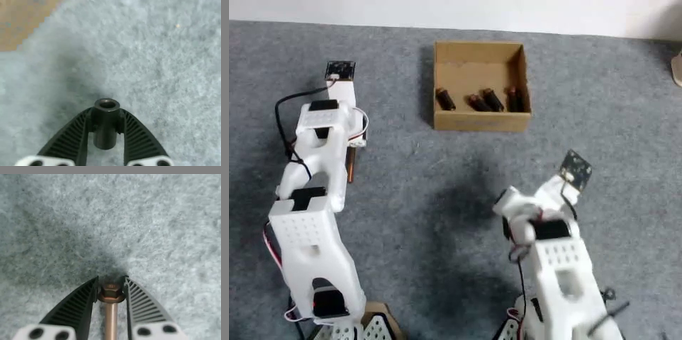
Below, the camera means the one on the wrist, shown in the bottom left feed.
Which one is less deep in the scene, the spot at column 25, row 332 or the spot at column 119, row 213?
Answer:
The spot at column 25, row 332.
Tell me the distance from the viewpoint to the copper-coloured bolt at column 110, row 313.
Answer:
4.1 inches.
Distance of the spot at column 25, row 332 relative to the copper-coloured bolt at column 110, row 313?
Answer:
2.0 inches.
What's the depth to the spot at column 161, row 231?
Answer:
4.0 inches.
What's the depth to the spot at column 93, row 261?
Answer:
4.2 inches.
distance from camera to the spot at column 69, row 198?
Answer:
3.9 inches.
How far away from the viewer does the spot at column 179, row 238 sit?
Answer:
4.0 inches.
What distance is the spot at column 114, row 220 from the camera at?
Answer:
3.9 inches.
